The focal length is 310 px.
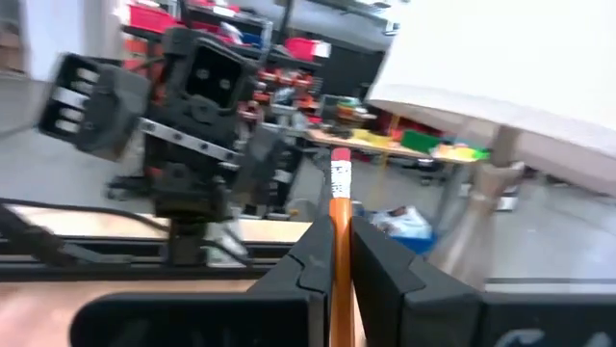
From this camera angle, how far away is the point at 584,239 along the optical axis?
3399mm

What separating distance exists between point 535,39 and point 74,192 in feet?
8.902

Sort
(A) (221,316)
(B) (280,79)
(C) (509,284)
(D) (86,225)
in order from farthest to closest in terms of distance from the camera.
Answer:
(C) (509,284) → (B) (280,79) → (D) (86,225) → (A) (221,316)

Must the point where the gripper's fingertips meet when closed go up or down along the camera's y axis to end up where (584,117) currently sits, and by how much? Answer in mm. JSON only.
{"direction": "up", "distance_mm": 49}

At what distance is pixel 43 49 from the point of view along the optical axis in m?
4.248

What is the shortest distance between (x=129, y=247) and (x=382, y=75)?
1.304ft

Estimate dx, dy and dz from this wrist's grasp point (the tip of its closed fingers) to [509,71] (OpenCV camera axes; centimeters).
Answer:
(10.5, -7.8, 6.8)

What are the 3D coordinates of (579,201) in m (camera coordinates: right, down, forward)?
(4.272, 0.423, 4.863)

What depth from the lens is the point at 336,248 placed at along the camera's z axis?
0.095m

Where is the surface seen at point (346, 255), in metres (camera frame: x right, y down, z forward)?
(0.011, 0.025, 0.095)

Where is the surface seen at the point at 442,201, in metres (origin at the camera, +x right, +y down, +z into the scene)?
(1.230, 0.248, 2.874)

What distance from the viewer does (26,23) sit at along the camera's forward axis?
163.01 inches

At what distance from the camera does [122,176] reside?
2.353m

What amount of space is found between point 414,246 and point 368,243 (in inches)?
90.77

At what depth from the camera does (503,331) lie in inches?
1.40

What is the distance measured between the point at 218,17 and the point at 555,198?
5.438 metres

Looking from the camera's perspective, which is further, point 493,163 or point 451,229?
point 451,229

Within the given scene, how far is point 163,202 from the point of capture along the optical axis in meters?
0.371

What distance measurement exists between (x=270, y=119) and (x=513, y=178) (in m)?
1.806

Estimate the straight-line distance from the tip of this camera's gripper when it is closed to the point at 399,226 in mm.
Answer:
2250

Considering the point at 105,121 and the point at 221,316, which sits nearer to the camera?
the point at 221,316

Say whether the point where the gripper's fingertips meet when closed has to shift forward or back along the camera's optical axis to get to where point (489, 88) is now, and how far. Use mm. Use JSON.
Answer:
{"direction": "forward", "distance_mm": 73}

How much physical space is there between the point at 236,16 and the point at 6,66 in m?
3.625

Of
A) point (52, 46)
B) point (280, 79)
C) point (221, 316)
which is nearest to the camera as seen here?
point (221, 316)

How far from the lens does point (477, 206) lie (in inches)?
11.47

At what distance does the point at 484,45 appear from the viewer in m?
0.190

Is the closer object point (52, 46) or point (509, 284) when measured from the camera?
point (509, 284)
